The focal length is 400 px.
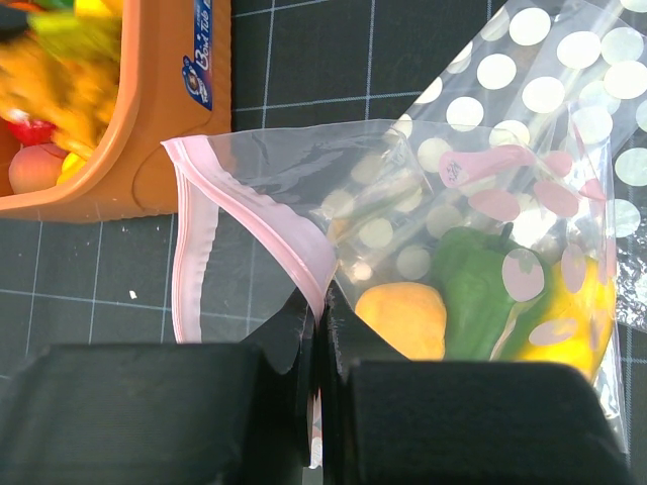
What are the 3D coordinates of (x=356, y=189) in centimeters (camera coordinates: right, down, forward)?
(2.6, -4.4, 32.9)

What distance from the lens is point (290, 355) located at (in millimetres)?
76

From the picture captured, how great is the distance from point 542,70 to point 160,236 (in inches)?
15.63

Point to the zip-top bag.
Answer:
[404, 193]

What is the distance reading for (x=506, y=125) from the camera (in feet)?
1.03

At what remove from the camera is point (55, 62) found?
0.31 meters

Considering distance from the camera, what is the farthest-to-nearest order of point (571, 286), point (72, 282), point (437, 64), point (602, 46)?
point (72, 282) → point (437, 64) → point (602, 46) → point (571, 286)

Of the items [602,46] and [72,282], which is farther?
[72,282]

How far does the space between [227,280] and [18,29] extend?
0.26m

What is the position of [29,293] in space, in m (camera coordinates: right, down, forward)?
(-0.373, 0.065, 0.495)

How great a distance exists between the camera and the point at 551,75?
30.8 centimetres

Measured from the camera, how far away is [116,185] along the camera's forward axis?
0.954ft

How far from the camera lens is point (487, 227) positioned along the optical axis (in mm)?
302

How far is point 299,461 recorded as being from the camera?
75 millimetres

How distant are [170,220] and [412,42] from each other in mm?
305

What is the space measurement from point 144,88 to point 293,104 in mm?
161

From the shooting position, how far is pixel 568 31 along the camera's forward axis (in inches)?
12.11

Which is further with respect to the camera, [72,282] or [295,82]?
[72,282]
